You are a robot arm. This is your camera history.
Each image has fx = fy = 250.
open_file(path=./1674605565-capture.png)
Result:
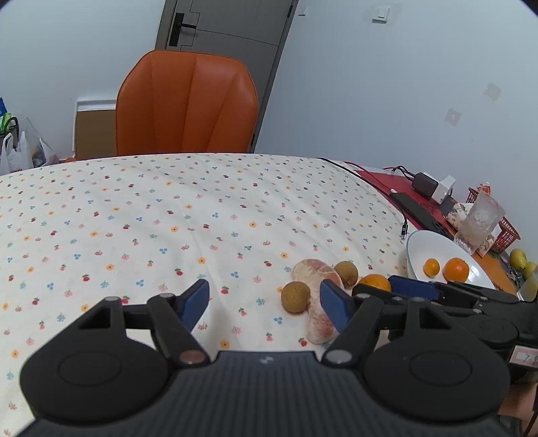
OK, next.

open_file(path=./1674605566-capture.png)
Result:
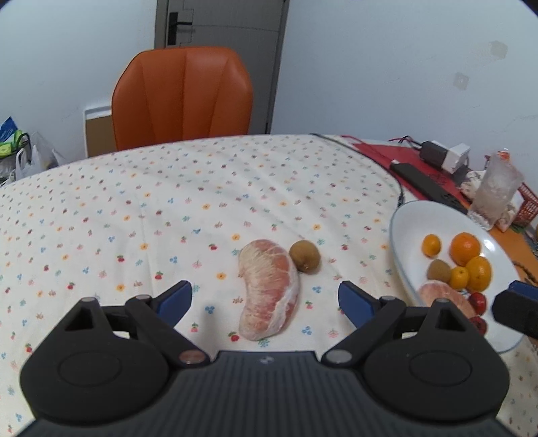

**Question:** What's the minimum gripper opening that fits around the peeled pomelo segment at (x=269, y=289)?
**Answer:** 4.0 cm wide.

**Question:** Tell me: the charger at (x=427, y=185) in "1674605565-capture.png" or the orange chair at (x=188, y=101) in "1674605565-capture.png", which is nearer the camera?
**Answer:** The charger, I think.

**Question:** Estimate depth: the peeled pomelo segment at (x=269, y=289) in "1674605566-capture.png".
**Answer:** Depth: 17.9 cm.

